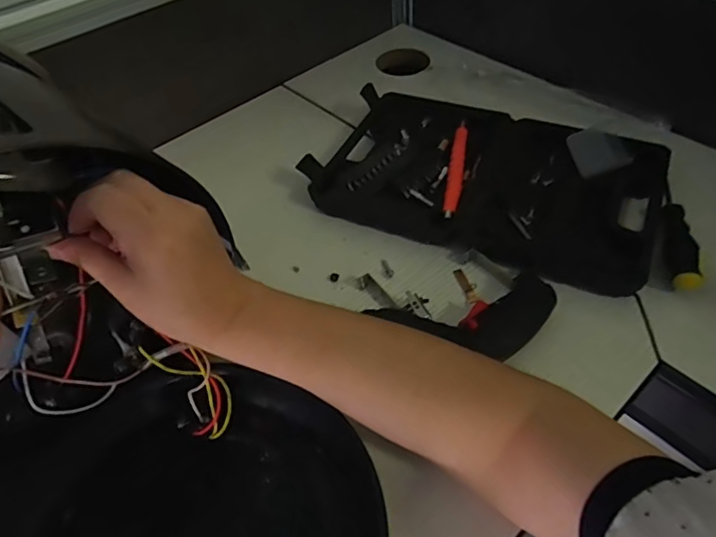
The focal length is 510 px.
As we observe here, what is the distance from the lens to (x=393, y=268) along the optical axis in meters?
0.504

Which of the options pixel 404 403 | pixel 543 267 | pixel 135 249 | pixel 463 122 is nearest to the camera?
pixel 135 249

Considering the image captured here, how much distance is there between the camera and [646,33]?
55.6cm

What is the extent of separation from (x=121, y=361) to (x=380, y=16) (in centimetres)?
67.4

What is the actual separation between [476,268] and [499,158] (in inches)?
6.08

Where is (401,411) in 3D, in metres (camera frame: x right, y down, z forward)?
(0.028, 0.090, 0.322)

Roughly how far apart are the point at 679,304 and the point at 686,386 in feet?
0.241

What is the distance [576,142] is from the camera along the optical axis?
55.1cm

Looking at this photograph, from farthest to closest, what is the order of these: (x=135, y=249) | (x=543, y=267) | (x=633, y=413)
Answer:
(x=633, y=413) > (x=543, y=267) > (x=135, y=249)

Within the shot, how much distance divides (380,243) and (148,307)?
275mm

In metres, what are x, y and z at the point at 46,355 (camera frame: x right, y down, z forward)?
(-0.205, 0.057, 0.342)

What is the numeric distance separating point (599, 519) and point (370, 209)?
1.174 feet

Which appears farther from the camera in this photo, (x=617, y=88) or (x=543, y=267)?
(x=617, y=88)

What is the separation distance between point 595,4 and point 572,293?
374 mm

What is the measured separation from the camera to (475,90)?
2.242 feet

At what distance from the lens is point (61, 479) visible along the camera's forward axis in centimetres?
36.6

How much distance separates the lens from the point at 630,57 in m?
0.604

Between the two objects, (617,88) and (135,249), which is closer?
(135,249)

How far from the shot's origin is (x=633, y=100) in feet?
2.143

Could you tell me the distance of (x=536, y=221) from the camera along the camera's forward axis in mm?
511

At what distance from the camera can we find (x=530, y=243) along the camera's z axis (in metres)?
0.493

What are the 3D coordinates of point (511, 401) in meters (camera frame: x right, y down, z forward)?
(0.094, 0.081, 0.309)

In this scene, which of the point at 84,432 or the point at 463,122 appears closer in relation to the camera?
the point at 84,432
